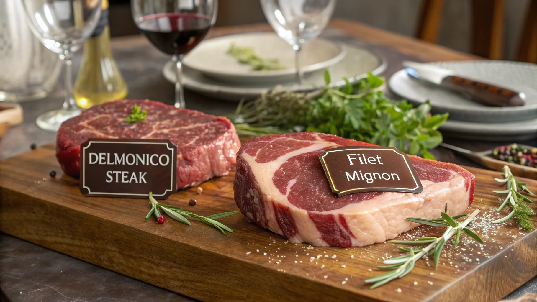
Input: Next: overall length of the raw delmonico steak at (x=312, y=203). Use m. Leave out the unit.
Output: 0.177
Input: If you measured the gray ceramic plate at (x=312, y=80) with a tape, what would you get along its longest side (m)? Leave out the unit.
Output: 0.250
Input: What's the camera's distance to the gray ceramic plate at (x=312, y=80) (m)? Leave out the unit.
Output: 0.966
